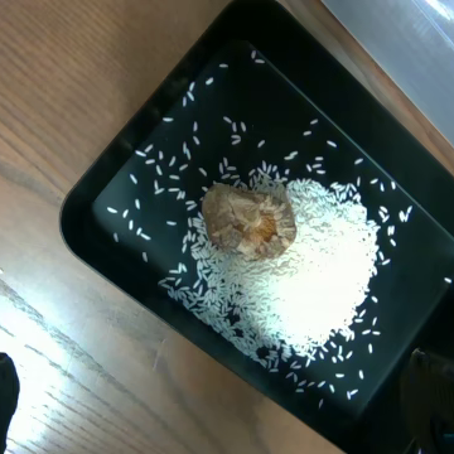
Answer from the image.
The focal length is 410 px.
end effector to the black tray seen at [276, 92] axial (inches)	9
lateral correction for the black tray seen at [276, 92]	right
